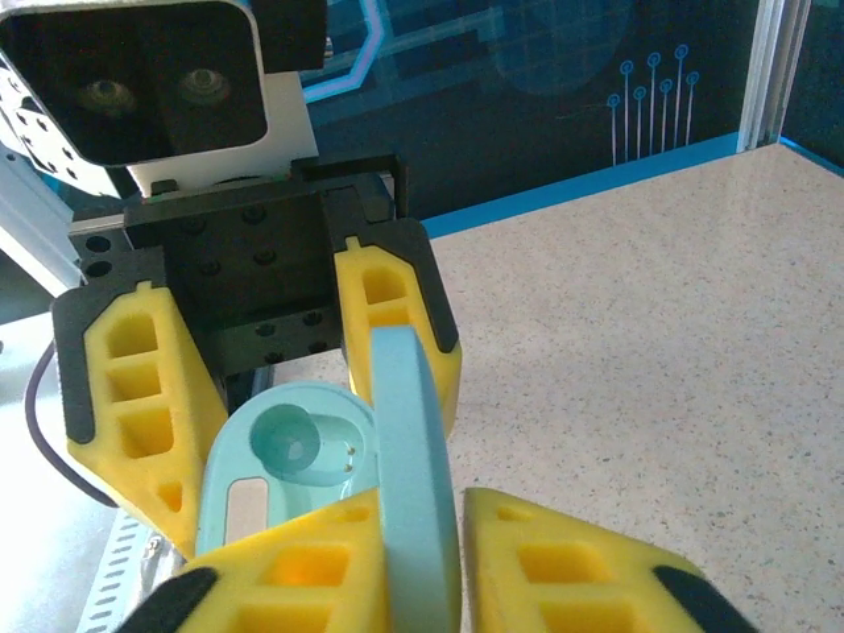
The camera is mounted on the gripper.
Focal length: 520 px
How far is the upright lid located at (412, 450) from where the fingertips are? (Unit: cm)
2.2 centimeters

